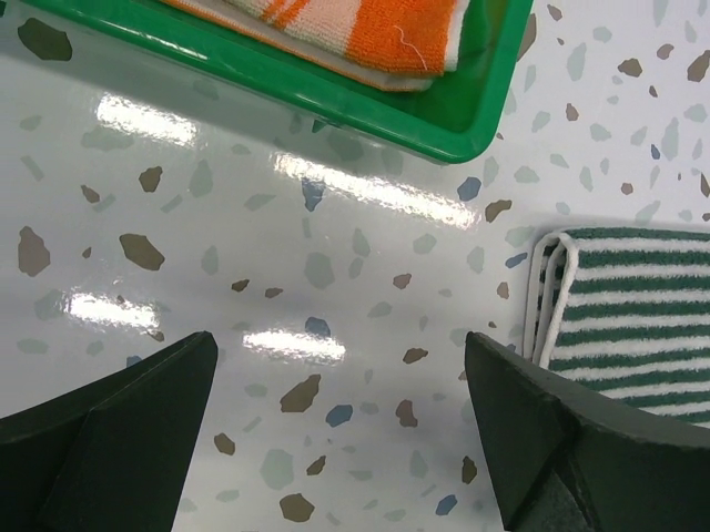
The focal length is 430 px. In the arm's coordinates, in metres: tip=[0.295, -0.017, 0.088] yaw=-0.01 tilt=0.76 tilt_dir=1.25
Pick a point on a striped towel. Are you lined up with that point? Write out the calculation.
Striped towel: pixel (617, 316)
Going straight down, the gripper lands at: (301, 298)
Offset right in the image: about 0.190 m
Offset up in the image: about -0.018 m
Image right, in the arm's axes = (cos(yaw), sin(yaw)) = (cos(-0.01), sin(-0.01)) = (1.000, -0.010)
Image up, in the arm's axes = (-sin(yaw), cos(yaw)) = (0.010, 1.000)
Move = offset right * image right + offset up * image up = 0.190 * (1.000, -0.010) + (-0.018) * (0.010, 1.000) = (0.190, -0.020) m
New position = tip + move = (0.295, -0.017) + (0.190, -0.020) = (0.485, -0.037) m
Distance to move = sqrt(0.190^2 + (-0.020)^2) = 0.191 m
Lined up (within 0.02 m)? 0.191 >= 0.02, so no
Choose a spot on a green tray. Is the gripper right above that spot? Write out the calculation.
Green tray: pixel (459, 104)
Going straight down, the gripper lands at: (301, 298)
Offset right in the image: about 0.060 m
Offset up in the image: about 0.089 m
Image right, in the arm's axes = (cos(yaw), sin(yaw)) = (cos(-0.01), sin(-0.01)) = (1.000, -0.010)
Image up, in the arm's axes = (-sin(yaw), cos(yaw)) = (0.010, 1.000)
Move = offset right * image right + offset up * image up = 0.060 * (1.000, -0.010) + 0.089 * (0.010, 1.000) = (0.061, 0.088) m
New position = tip + move = (0.295, -0.017) + (0.061, 0.088) = (0.356, 0.071) m
Distance to move = sqrt(0.061^2 + 0.088^2) = 0.107 m
Lined up (within 0.02 m)? 0.107 >= 0.02, so no
